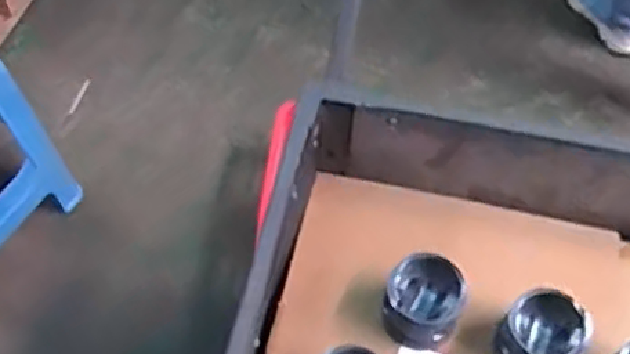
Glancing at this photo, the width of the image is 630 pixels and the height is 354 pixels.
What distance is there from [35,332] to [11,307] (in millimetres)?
66

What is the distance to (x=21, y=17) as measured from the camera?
1.863 m

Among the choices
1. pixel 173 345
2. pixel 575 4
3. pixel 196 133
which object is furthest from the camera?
pixel 575 4

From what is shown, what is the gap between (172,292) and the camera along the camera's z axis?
4.572ft

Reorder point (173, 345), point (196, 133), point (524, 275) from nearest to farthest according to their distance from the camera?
point (524, 275)
point (173, 345)
point (196, 133)

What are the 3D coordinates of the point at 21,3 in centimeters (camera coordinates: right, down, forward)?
(-72.1, -42.7, 184.9)

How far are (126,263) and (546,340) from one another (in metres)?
0.804

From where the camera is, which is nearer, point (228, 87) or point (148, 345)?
point (148, 345)

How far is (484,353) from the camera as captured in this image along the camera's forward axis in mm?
909

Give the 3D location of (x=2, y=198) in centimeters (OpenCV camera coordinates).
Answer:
(-56.3, 3.9, 135.5)

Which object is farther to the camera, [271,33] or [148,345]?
[271,33]

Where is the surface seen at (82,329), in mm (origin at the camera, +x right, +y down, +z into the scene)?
(-421, 276, 1375)

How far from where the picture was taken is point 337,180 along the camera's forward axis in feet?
3.308

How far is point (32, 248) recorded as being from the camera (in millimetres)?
1388

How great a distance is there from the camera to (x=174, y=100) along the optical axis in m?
1.759

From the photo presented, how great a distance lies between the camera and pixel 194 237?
60.51 inches

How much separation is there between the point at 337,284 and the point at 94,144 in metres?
0.927

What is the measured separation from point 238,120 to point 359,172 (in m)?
0.753

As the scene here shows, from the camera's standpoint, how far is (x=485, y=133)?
0.885m

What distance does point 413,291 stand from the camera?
0.875 m

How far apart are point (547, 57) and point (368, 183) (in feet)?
3.022

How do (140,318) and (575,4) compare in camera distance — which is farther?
(575,4)

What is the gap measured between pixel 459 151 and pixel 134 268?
2.356 feet
